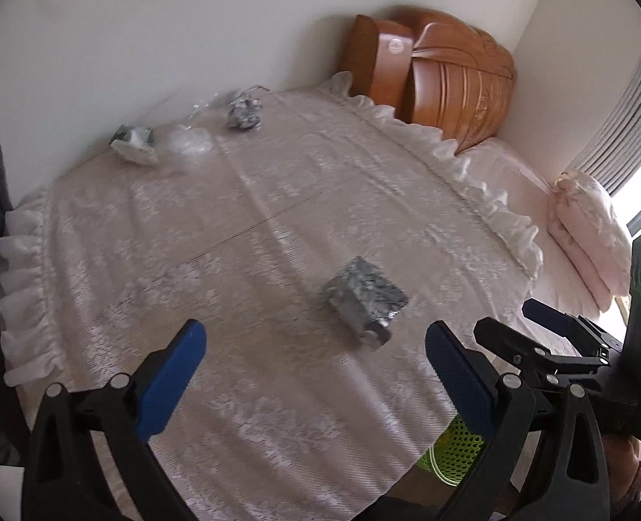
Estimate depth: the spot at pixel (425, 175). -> 39.7 centimetres.
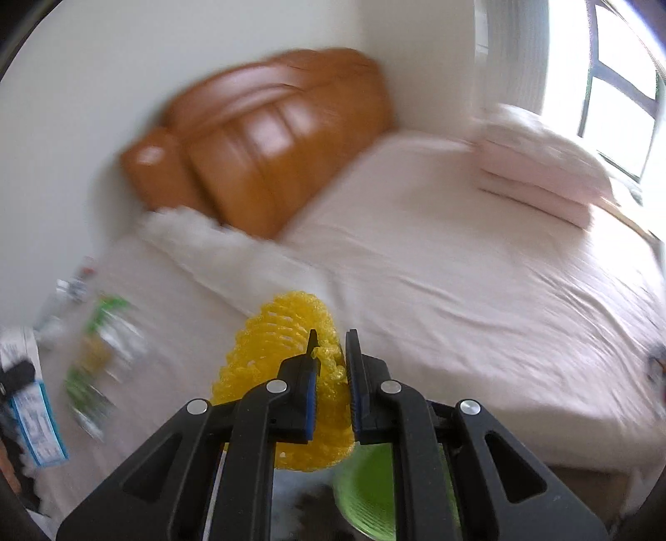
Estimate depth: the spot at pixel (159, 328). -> 28.4 centimetres.
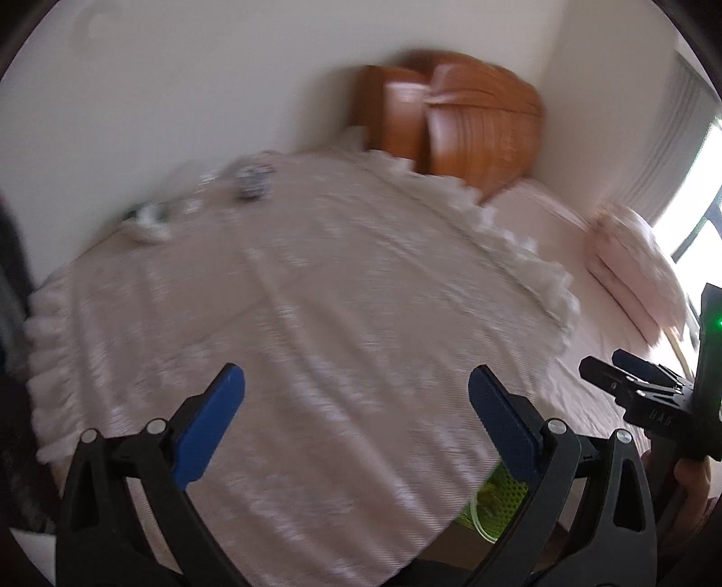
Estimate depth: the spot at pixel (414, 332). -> 29.2 centimetres.
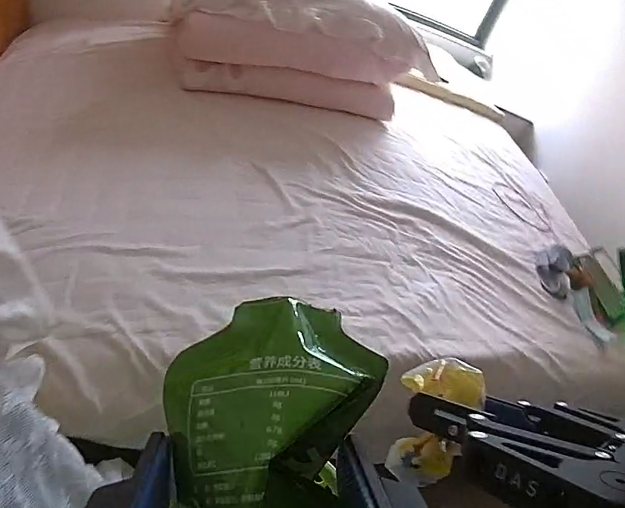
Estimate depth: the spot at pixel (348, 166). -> 112.4 centimetres.
